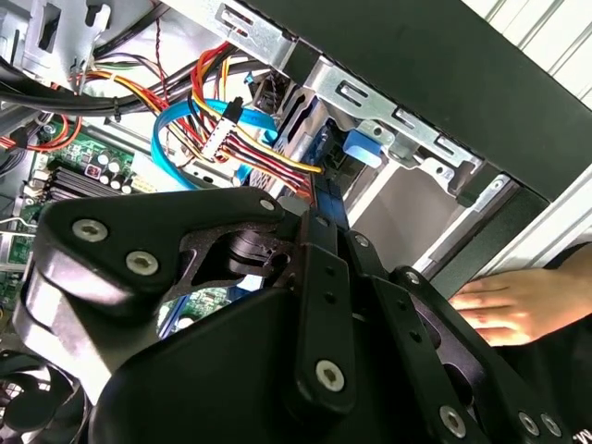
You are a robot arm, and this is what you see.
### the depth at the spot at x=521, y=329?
Close to 39.3cm.

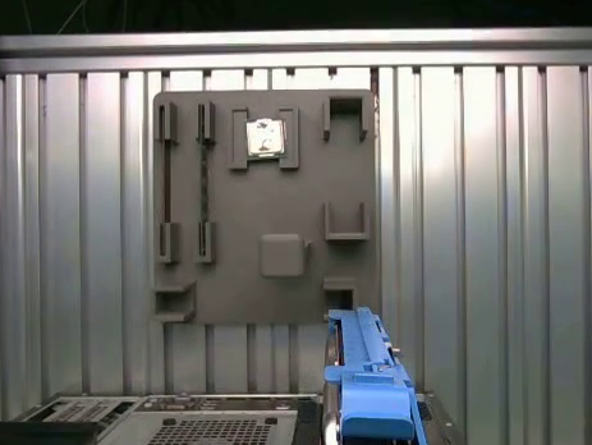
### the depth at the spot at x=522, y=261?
Close to 46.7cm.

